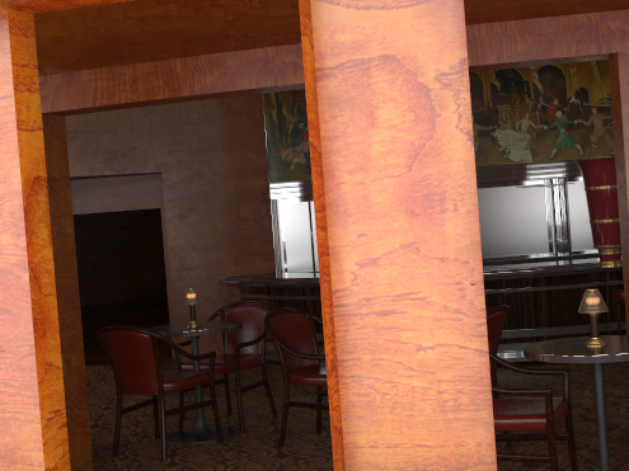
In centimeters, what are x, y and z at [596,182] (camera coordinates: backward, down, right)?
(-765, -36, 190)

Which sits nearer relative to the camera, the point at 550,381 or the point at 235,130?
the point at 550,381

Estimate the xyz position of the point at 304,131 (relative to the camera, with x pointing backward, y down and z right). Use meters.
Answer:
(-14.77, -1.36, -0.13)

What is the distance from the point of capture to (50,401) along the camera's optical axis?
3237mm

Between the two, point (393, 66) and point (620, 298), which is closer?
point (393, 66)

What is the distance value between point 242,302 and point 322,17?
197 inches

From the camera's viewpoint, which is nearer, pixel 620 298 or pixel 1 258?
pixel 1 258

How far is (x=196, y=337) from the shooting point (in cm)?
730

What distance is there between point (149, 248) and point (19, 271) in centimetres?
2479

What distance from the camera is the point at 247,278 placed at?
13.8 m

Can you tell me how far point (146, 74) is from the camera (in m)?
5.88

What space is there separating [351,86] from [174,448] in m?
4.34

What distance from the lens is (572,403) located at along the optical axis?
755cm

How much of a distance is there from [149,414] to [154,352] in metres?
1.77

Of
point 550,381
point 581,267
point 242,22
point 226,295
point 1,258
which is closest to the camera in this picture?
point 1,258

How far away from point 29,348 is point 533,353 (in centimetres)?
240

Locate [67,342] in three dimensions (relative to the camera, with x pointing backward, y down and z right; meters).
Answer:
(-6.24, 0.60, -1.37)

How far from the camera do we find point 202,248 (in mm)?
14420

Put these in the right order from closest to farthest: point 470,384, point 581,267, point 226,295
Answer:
point 470,384 < point 581,267 < point 226,295

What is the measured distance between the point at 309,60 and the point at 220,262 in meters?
11.5

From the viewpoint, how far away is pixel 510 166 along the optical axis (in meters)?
14.9

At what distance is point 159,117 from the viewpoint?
14355 millimetres

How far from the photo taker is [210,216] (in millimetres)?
14420
